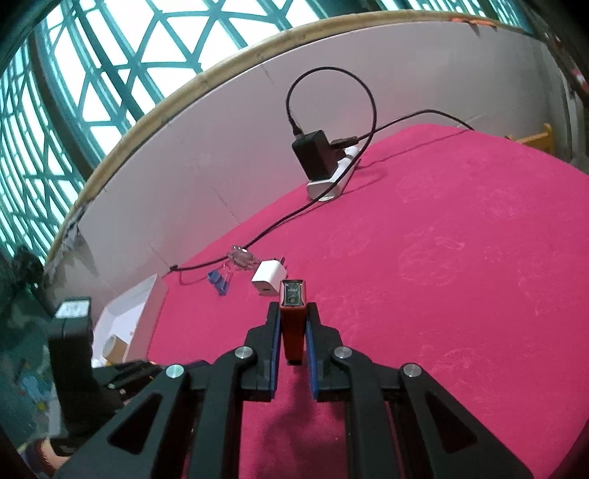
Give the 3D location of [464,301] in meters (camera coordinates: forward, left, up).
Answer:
(0.126, -0.124, -0.038)

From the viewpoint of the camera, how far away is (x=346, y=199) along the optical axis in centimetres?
30.6

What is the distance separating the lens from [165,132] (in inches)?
12.79

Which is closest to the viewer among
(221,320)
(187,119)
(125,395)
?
(125,395)

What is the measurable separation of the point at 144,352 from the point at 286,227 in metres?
0.301

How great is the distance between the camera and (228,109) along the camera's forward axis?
332 mm

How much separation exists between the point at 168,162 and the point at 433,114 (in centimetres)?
57.7

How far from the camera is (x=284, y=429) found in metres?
0.125

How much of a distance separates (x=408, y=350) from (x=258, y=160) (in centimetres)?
37.4

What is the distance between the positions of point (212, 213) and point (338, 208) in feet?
0.818

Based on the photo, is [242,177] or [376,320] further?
[242,177]

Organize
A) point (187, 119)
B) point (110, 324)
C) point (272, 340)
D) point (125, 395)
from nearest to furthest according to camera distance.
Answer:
point (272, 340), point (125, 395), point (187, 119), point (110, 324)

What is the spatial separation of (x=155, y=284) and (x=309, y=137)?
361mm

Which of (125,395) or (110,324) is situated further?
(110,324)

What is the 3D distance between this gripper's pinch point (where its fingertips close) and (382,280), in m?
0.094

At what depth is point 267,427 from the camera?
13.1cm

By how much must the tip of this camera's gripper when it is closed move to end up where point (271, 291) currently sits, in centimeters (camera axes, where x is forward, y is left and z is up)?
(10.9, 2.3, -0.9)

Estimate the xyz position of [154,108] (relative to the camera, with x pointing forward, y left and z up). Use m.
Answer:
(0.322, 0.271, 0.278)

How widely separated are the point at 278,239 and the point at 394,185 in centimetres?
17.8

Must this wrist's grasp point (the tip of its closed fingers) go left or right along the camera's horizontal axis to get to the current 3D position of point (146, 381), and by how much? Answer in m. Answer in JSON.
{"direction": "left", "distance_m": 0.138}

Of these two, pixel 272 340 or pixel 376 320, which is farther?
pixel 376 320

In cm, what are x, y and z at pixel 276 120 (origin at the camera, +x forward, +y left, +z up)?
(35.8, 2.8, 22.9)

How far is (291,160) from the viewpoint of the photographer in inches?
15.76

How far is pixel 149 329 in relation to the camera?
30.5cm

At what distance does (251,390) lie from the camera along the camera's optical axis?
0.203 ft

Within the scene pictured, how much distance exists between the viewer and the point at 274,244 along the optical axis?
31.9 centimetres

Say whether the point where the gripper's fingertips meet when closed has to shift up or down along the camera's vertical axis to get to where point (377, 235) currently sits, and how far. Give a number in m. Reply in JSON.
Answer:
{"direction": "up", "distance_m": 0.050}
